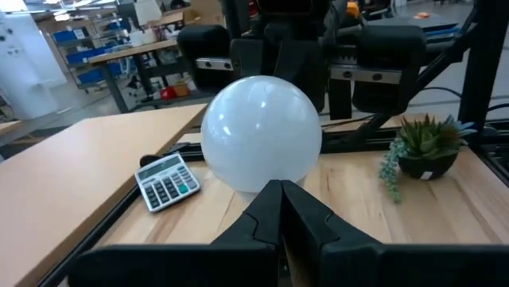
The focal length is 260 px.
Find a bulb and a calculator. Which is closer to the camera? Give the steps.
Bulb: at (260, 124), depth ≈ 11.7 cm
Calculator: at (167, 180), depth ≈ 61.3 cm
Comparison: 11.7 < 61.3
Answer: bulb
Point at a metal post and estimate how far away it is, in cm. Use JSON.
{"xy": [487, 43], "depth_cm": 44.3}
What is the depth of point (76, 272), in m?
0.034
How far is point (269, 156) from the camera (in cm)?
11.6
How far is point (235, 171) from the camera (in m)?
0.121
